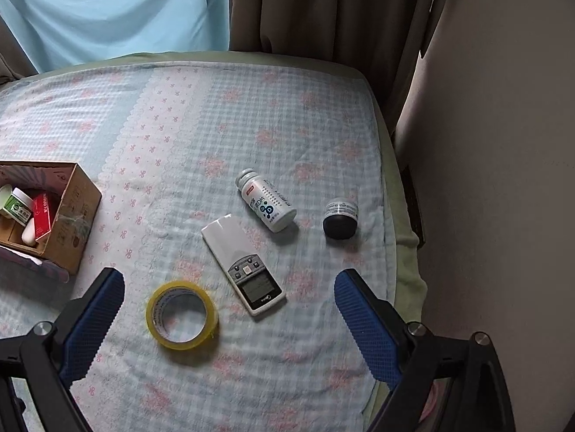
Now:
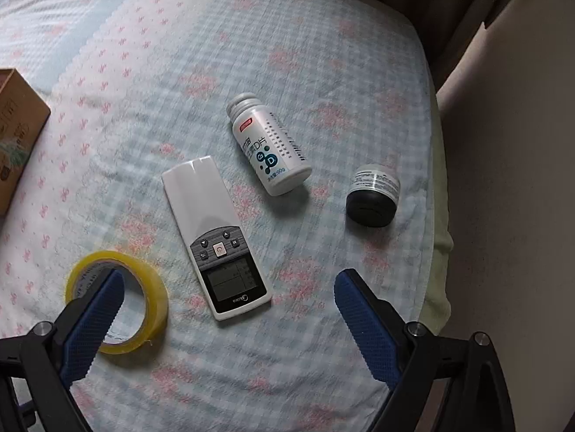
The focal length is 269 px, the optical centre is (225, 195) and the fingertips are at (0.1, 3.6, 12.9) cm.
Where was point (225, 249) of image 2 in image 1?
[250, 269]
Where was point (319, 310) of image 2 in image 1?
[320, 298]
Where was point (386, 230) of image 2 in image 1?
[355, 238]
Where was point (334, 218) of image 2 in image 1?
[318, 238]
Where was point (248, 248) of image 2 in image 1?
[265, 266]
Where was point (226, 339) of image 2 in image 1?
[261, 329]
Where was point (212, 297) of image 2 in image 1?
[247, 300]
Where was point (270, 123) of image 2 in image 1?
[265, 186]
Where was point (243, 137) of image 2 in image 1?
[249, 198]
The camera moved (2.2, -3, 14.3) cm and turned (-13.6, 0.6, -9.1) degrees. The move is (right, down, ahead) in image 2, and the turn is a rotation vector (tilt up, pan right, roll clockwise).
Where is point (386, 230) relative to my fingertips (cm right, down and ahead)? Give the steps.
In image 1: (355, 238)
Lens distortion: too large to triangulate
Depth by eye: about 24.8 cm
Right of the camera: about 17.2 cm
Down from the camera: about 3.7 cm
Offset = (right, down, depth) - fingertips = (17.2, 3.7, 24.8) - (0.1, 3.6, 12.9) = (17.1, 0.1, 11.9) cm
If I closed now, would that point be between the fingertips? no
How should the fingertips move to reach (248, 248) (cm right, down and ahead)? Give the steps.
In image 1: (265, 266)
Lens distortion: small
Corrected for the turn = (265, 266) rotated by (13.6, -0.6, 9.1) degrees = (254, 206)
Shift in y = 206 - 248 = -42 px
Pixels from centre = 206 - 195 = 11 px
Depth = (focal length * move down - pixels from centre * move ahead) / shift = (269 * (-3) - 11 * 14.3) / (-42) = (-807 - 157.3) / (-42) = -964.3 / (-42) = 23.0 cm
Right of the camera = (x - centre x) * depth / focal length = (248 - 225) * 23.0 / 269 = 2.0 cm
Down from the camera = (y - centre y) * depth / focal length = (248 - 195) * 23.0 / 269 = 4.5 cm
Offset = (right, down, depth) - fingertips = (2.0, 4.5, 23.0) - (0.1, 3.6, 12.9) = (1.9, 0.9, 10.1) cm
If I closed now, would that point be between the fingertips? no
